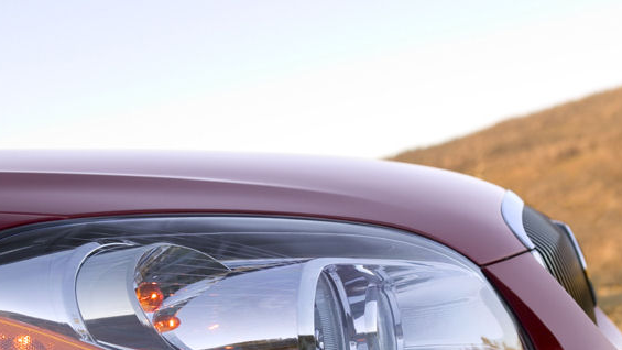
The headlight lens at (225, 331) has a depth from the camera of 112.9 cm.
The distance from the camera to the black grille at (560, 258) is 146.7 cm.
In camera coordinates, the surface at (279, 295) has a depth of 115.0 cm.
The surface at (326, 291) is at a depth of 117.8 cm.
